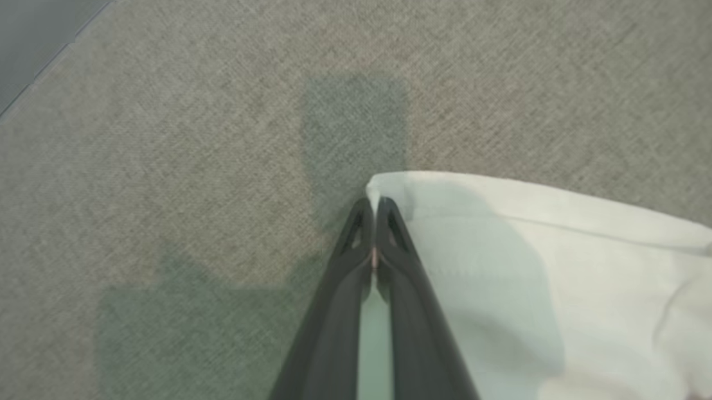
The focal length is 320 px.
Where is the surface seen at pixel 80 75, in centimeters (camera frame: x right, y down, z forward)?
(-9.8, -4.4, 10.8)

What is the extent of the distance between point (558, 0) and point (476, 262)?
3.45 inches

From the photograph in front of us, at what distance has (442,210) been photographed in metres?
0.10

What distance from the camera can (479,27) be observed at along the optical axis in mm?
95

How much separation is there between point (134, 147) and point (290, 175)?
0.178 ft

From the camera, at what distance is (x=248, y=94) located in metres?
0.10

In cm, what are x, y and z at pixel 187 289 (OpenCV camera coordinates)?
(-5.4, 2.8, 10.2)

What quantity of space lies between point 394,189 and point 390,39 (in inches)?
1.87

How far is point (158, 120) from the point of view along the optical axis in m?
0.10

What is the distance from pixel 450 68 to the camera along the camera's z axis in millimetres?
95

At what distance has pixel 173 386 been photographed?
0.10 metres

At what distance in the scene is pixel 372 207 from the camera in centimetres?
9.6

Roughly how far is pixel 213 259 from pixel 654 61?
15.5cm

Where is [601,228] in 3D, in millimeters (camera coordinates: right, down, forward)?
(79, 9, 98)

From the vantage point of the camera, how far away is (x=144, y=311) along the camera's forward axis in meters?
0.10

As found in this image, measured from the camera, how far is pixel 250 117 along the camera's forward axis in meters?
0.10

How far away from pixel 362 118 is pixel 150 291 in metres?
0.09

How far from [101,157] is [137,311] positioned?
5.3 cm
